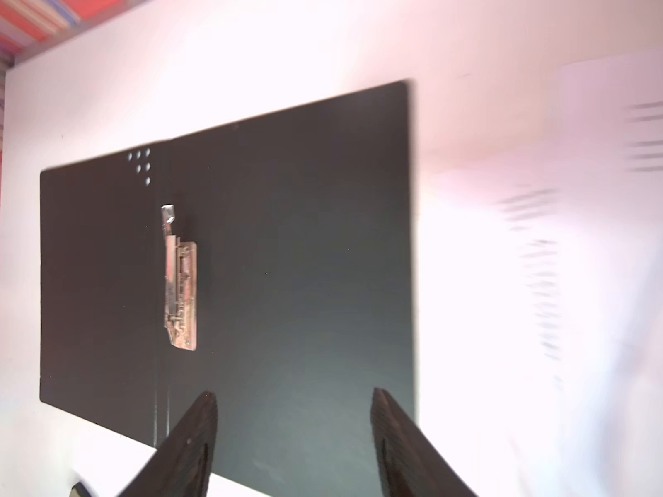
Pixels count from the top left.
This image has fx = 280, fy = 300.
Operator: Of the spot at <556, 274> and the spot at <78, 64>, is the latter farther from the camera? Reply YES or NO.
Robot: YES.
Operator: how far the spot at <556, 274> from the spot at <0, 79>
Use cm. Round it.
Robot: 81 cm.
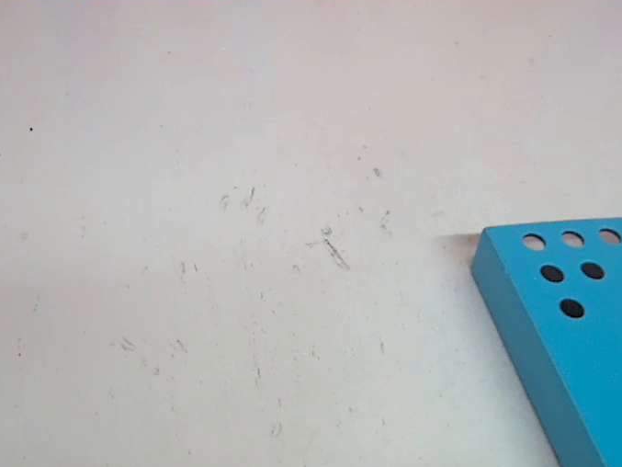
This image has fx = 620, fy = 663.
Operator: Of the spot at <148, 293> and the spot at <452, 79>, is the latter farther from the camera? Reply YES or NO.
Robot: YES.
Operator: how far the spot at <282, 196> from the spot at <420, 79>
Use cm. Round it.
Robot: 12 cm.
